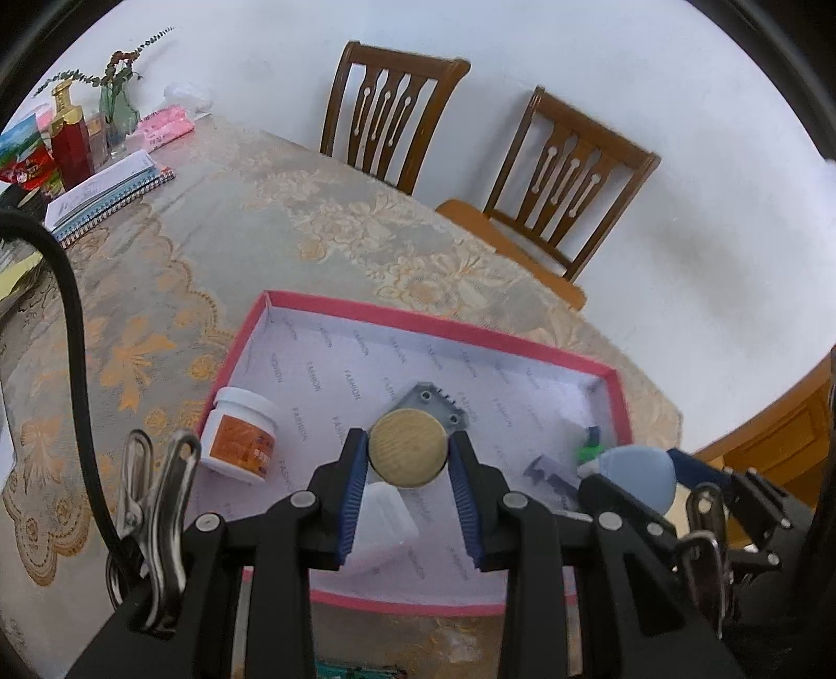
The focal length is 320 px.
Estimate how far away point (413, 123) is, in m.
0.712
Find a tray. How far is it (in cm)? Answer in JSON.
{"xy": [335, 364], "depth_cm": 21.6}
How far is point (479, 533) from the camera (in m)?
0.068
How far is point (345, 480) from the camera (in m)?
0.085
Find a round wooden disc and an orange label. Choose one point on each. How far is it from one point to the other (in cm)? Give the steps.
Round wooden disc: pixel (407, 442), depth ≈ 11.8 cm
Orange label: pixel (242, 444), depth ≈ 13.8 cm
Difference across the image ≈ 8.1 cm
Depth difference = 13.8 − 11.8 = 2.0 cm
Straight-line distance = √(difference across the image² + depth difference²) = √(8.1² + 2.0²) = 8.3 cm
